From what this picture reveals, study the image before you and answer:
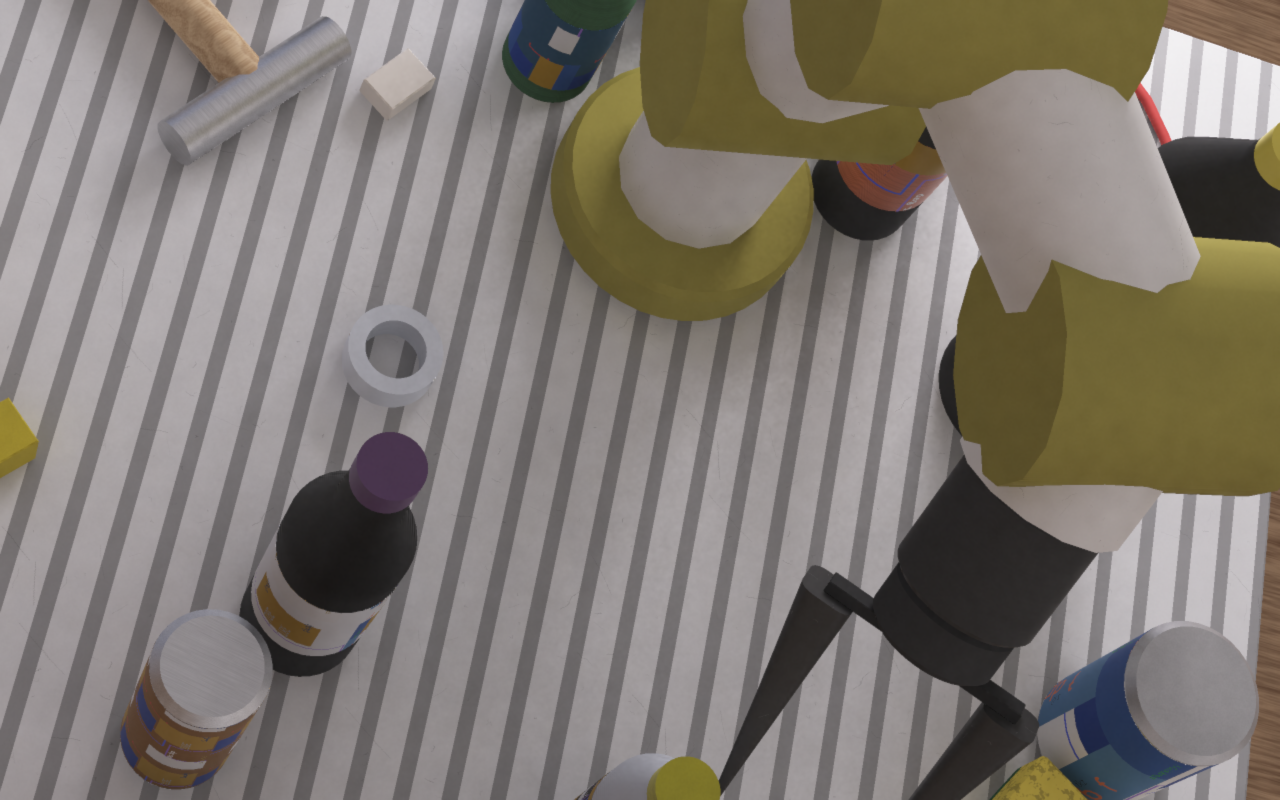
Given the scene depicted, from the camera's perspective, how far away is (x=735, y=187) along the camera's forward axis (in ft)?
4.134

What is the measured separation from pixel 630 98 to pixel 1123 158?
0.417 metres

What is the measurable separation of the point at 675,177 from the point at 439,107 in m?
0.156

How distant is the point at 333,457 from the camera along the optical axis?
126.3 centimetres

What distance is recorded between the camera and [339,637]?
3.794ft

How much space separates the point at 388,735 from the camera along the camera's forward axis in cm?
122.1

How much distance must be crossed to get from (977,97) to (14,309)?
0.524 m

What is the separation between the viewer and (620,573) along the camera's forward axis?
1.286 m

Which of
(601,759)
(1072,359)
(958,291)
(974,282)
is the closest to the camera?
(1072,359)

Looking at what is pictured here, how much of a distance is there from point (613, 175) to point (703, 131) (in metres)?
0.164

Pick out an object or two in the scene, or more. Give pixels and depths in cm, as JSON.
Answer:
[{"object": "block", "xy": [397, 84], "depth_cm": 133.3}, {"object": "hammer", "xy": [240, 74], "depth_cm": 129.7}]

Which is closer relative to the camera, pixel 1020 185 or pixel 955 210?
pixel 1020 185

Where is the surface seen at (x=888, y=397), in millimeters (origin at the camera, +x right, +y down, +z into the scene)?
(137, -1, 1369)

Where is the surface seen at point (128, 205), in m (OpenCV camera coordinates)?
(-0.263, -0.100, 1.279)

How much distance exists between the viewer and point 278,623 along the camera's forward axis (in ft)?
3.797

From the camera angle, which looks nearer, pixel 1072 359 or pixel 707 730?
pixel 1072 359

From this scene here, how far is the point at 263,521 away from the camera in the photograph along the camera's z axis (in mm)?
1241

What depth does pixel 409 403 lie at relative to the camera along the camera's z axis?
1284mm
